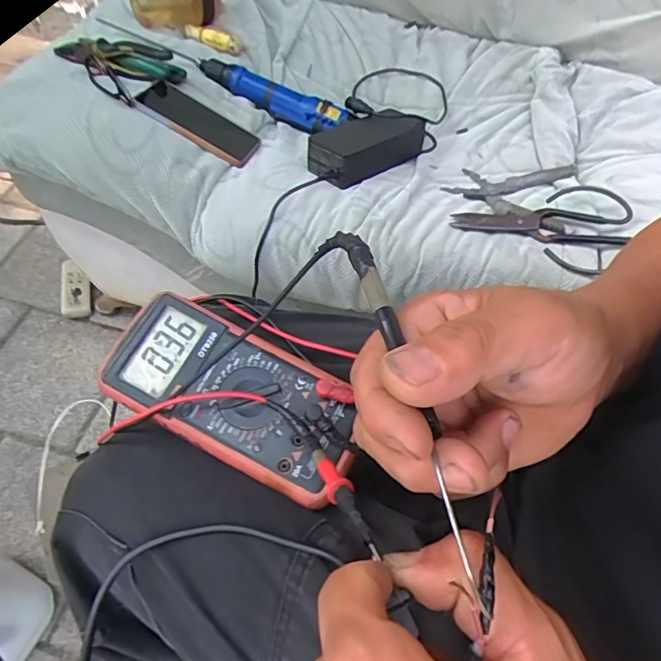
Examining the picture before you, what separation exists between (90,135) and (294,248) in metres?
0.282

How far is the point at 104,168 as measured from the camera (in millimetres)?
599

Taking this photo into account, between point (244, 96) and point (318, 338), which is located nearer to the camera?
point (318, 338)

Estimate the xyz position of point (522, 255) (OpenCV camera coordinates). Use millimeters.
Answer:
(228, -89, 585)

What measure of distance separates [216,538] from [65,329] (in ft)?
2.582

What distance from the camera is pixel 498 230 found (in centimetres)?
59.9

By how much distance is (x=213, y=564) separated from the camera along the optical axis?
0.982 ft

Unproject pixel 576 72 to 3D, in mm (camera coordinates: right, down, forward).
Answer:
(401, -421, 803)

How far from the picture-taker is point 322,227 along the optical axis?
0.609m

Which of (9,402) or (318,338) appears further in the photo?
(9,402)

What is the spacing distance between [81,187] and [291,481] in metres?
0.497

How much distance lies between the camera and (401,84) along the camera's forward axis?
820 mm

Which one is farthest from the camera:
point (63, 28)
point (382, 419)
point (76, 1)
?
point (63, 28)

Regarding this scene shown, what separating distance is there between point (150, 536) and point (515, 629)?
221 millimetres

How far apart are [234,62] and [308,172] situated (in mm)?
230

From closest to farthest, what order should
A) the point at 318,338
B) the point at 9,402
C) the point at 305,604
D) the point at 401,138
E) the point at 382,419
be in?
the point at 382,419, the point at 305,604, the point at 318,338, the point at 401,138, the point at 9,402

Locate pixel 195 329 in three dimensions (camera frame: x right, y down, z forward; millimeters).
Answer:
(-98, -1, 358)

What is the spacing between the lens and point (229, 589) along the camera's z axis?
0.295 metres

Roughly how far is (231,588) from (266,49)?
76.0cm

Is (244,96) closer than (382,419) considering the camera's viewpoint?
No

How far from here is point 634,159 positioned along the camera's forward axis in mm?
679

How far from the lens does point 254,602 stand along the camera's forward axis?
0.291 meters

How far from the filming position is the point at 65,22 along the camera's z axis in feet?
4.201
